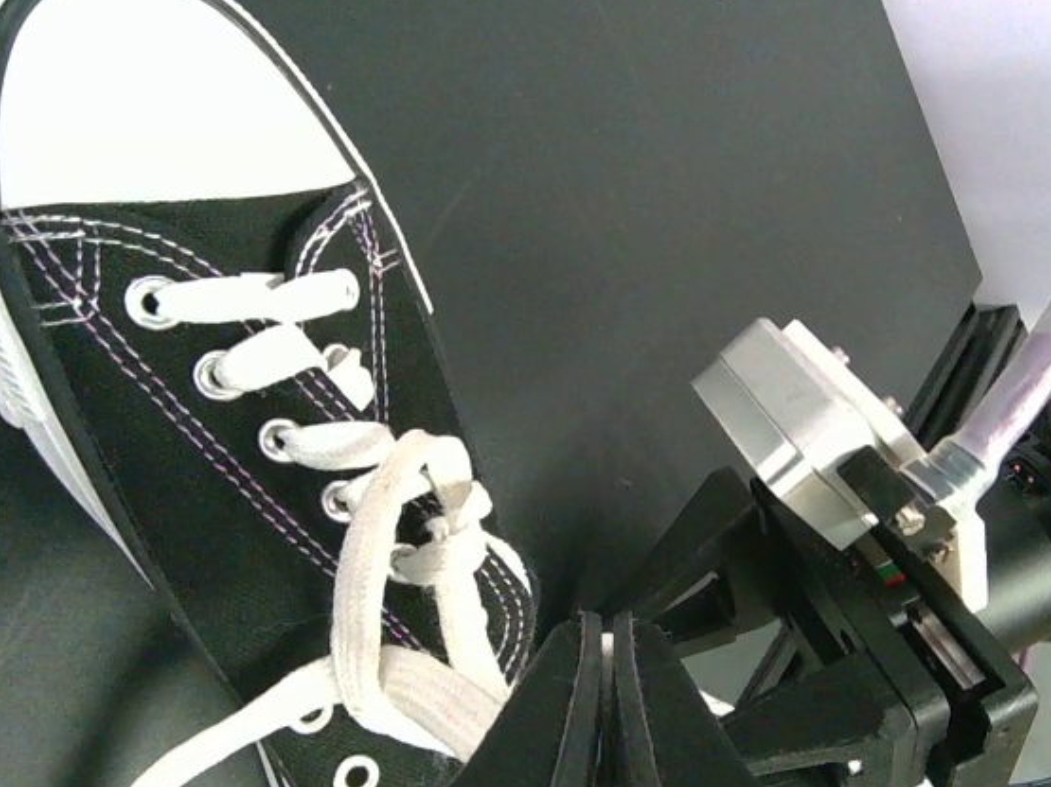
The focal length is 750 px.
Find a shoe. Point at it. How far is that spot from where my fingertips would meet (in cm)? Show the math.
Where the fingertips would meet: at (604, 662), depth ≈ 9.6 cm
Shoe: at (216, 362), depth ≈ 13.8 cm
Ahead = object depth − fingertip depth = 13.8 − 9.6 = 4.2 cm
Right of the fingertips ≈ -7.2 cm
Down from the fingertips ≈ -4.1 cm
Straight-line distance = √(ahead² + right² + down²) = √(4.2² + (-7.2)² + (-4.1)²) = 9.3 cm
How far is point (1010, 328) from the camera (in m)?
0.61
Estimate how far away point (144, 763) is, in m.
0.15
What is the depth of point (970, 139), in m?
0.58
